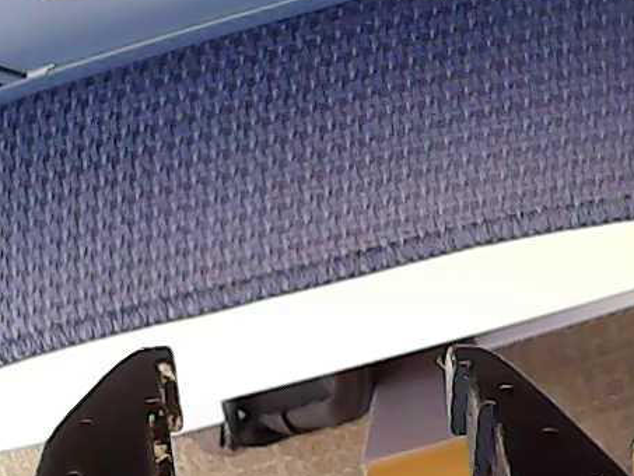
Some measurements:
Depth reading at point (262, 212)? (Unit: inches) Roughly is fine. 13 inches
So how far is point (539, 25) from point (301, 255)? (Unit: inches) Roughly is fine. 5 inches
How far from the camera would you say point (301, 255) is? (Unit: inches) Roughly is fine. 13 inches
